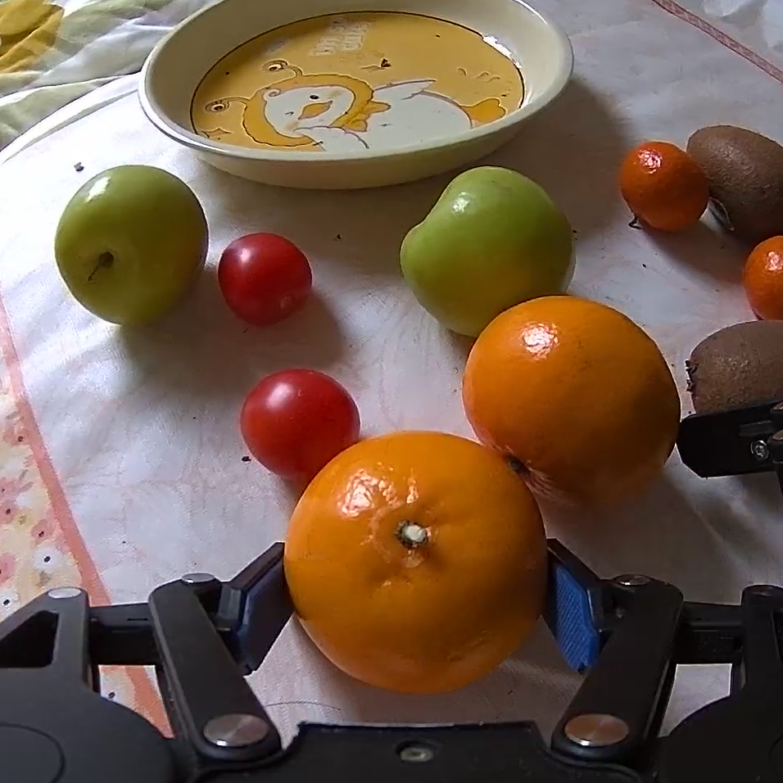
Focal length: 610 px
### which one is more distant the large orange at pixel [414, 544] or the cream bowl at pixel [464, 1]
The cream bowl is more distant.

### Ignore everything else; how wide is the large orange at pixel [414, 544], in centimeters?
About 5.5cm.

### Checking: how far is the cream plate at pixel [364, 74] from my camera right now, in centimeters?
It's 26.7cm away.

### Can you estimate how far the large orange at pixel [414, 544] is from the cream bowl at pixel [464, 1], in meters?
The distance is about 0.303m.

